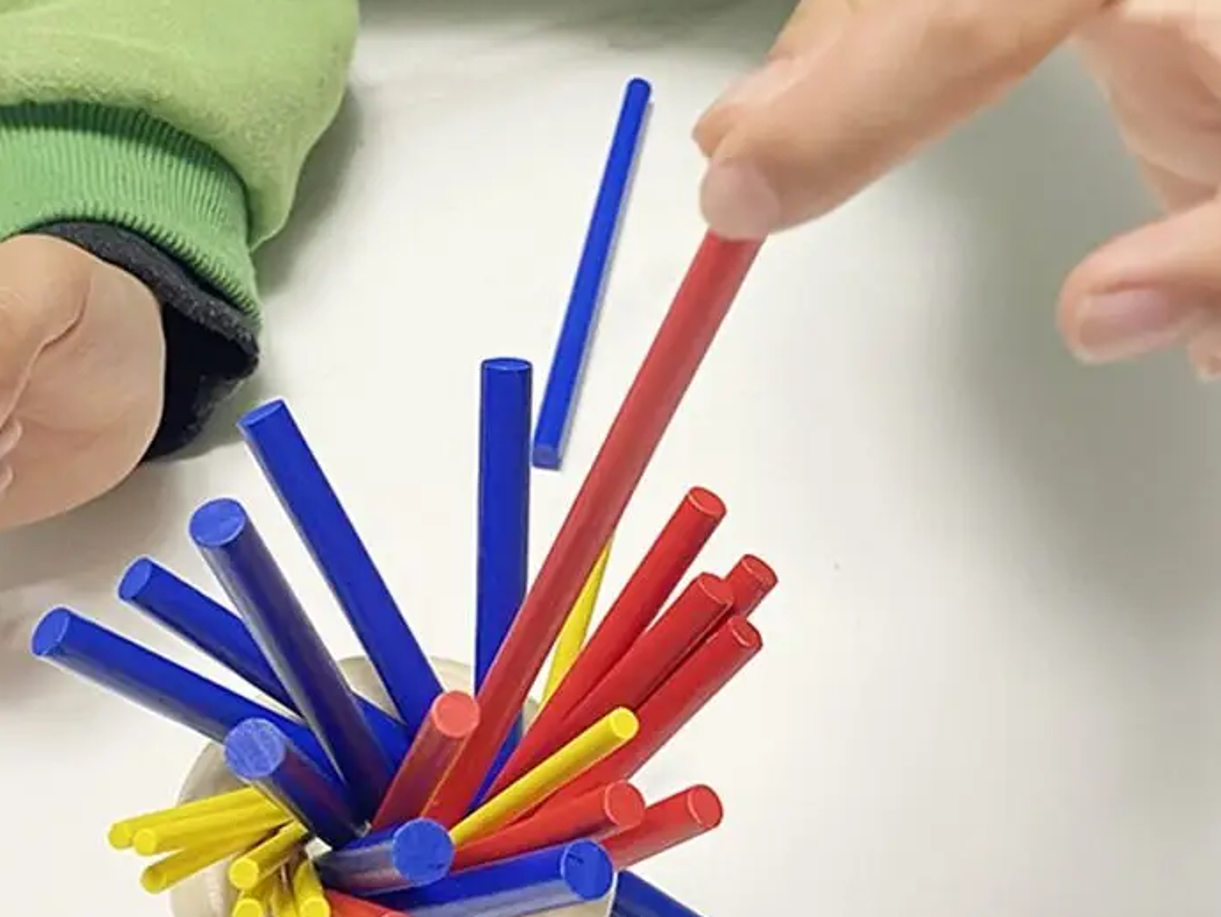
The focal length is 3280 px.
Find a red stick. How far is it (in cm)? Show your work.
Location: (604, 494)
Edges: (455, 792), (731, 245)
Span in pixels = √((731 − 455)² + (792 − 245)²) = 613 px
Physical span ≈ 8.9 cm
Depth = focal length × physical span / span in pixels = 3280 × 8.9 / 613 = 47.6 cm
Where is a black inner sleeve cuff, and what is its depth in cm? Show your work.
Location: (183, 328)
Edges: (117, 225), (218, 402)
Span in pixels = √((218 − 117)² + (402 − 225)²) = 204 px
Physical span ≈ 4.1 cm
Depth = focal length × physical span / span in pixels = 3280 × 4.1 / 204 = 65.9 cm
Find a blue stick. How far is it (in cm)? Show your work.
Location: (591, 278)
Edges: (542, 466), (641, 80)
Span in pixels = √((641 − 542)² + (466 − 80)²) = 398 px
Physical span ≈ 8.3 cm
Depth = focal length × physical span / span in pixels = 3280 × 8.3 / 398 = 68.4 cm
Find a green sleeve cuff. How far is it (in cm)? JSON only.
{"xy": [80, 188], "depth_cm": 66.5}
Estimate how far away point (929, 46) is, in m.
0.467
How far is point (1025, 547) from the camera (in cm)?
64.1
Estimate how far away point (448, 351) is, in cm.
67.8
